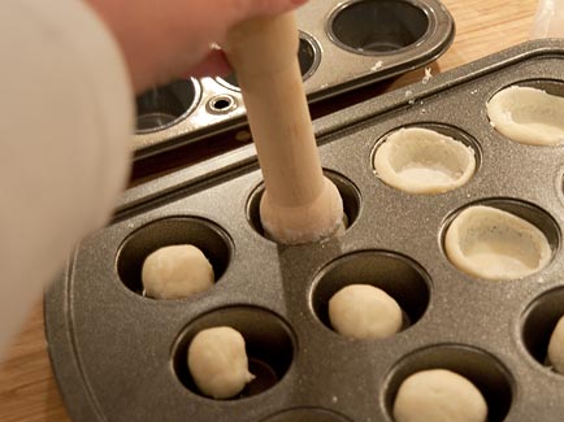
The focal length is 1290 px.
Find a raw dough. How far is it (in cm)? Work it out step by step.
Location: (495, 244)
Opposite edges: (447, 234), (550, 256)
Size in pixels = √((550 − 447)² + (256 − 234)²) = 105 px
Physical size ≈ 4.5 cm
Depth = focal length × physical size ÷ size in pixels = 1290 × 4.5 ÷ 105 = 55.3 cm
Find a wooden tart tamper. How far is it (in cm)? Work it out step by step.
Location: (282, 131)
Opposite edges: (256, 20), (308, 240)
Size in pixels = √((308 − 256)² + (240 − 20)²) = 226 px
Physical size ≈ 9.0 cm
Depth = focal length × physical size ÷ size in pixels = 1290 × 9.0 ÷ 226 = 51.4 cm
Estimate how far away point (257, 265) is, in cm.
53.4
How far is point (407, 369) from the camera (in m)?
0.499
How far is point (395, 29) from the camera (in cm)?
70.1
